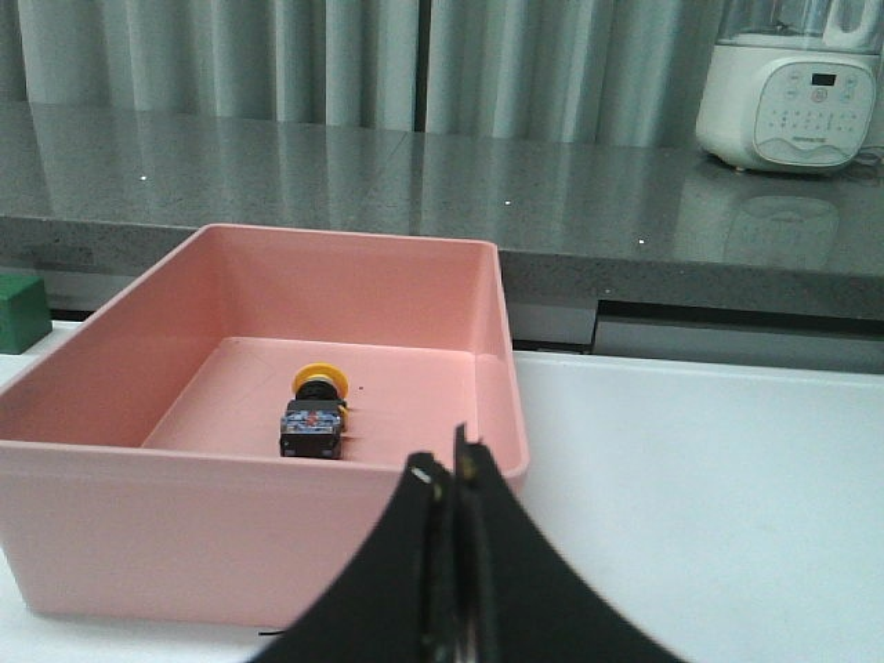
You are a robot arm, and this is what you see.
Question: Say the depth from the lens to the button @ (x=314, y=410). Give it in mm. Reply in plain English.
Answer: Approximately 438 mm.

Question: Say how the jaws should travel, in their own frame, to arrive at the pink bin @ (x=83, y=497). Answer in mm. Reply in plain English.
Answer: Move the gripper 152 mm to the left, 101 mm down and 143 mm forward.

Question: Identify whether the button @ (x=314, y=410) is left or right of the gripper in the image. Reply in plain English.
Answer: That's left.

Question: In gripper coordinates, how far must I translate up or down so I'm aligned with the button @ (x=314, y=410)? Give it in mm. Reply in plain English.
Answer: The TCP, moving up or down in the gripper's frame to center on the button @ (x=314, y=410), needs to go 140 mm down.

